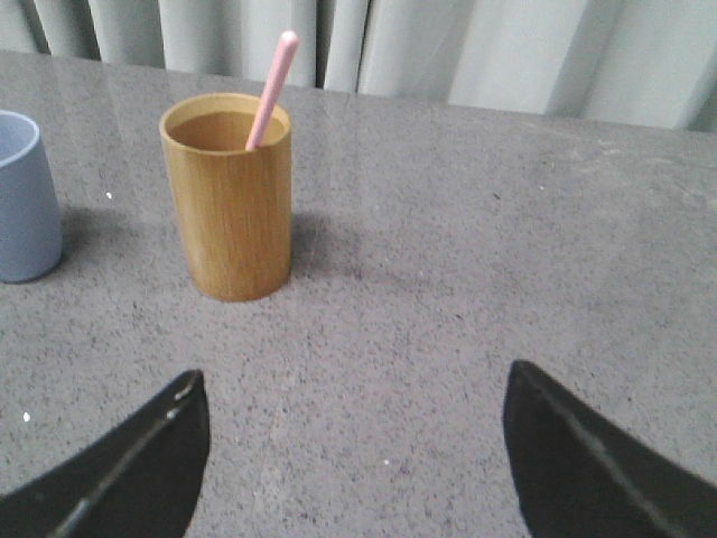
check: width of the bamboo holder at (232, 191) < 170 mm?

yes

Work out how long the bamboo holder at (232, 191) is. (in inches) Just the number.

5.8

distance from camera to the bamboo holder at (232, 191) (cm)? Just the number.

34.2

